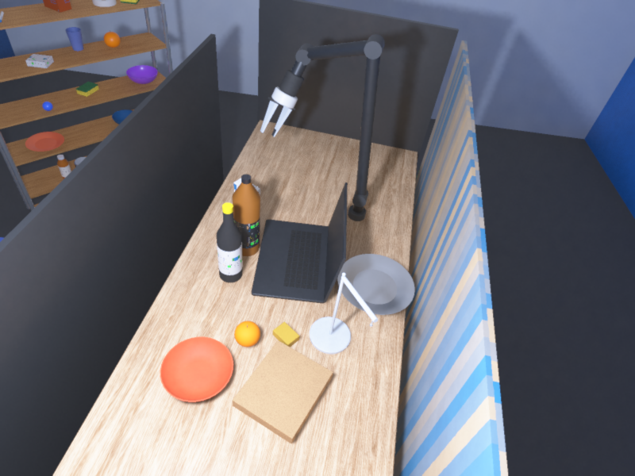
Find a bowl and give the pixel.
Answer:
(196, 369)

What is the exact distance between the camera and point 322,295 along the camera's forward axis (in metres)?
1.454

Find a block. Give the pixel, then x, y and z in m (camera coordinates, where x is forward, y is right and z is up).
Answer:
(286, 334), at (1.321, -0.092, -0.284)

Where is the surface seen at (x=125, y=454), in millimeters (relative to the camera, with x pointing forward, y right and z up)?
(1074, -458, -517)

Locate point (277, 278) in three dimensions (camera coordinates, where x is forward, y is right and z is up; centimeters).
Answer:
(148.3, -13.2, -13.5)

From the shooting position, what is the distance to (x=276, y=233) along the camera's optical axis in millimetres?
1630

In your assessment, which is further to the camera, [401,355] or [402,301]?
[402,301]

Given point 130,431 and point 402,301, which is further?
point 402,301

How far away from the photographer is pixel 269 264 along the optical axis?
152.3 centimetres

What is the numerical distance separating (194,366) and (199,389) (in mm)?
73

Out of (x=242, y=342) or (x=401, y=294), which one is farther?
(x=401, y=294)

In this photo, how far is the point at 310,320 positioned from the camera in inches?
55.00

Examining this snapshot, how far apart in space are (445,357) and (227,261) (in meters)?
0.713

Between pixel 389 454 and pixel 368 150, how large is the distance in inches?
36.80

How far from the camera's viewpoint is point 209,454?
1092 millimetres

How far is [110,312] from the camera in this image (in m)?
1.566

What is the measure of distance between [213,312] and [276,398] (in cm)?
35.1

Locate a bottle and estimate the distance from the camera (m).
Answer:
(248, 215), 1.418 m

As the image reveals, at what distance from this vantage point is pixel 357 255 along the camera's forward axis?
1.577 metres

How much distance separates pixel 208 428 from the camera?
3.728ft
